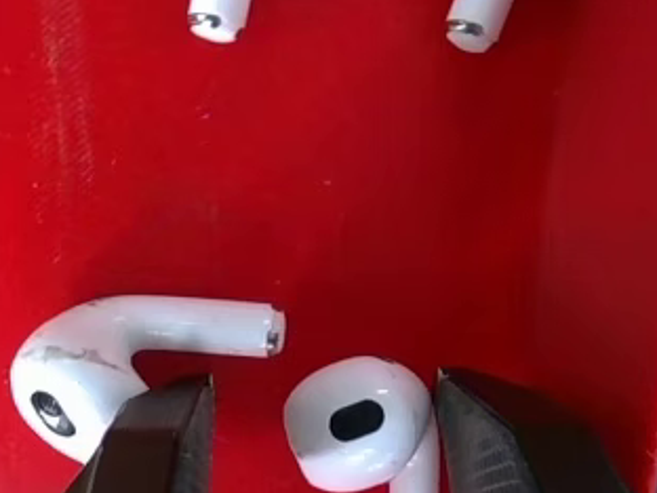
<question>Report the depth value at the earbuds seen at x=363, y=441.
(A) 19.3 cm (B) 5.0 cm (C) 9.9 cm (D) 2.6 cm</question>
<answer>C</answer>
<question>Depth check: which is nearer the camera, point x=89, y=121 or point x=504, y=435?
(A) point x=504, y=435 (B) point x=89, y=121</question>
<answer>A</answer>
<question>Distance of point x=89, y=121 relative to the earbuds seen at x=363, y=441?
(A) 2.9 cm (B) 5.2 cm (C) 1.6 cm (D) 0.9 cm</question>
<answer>B</answer>
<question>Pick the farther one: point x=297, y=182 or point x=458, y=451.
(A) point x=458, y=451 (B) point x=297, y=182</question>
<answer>B</answer>
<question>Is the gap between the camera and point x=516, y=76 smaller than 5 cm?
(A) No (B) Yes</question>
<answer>A</answer>
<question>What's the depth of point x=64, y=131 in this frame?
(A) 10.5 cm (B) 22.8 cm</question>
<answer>A</answer>
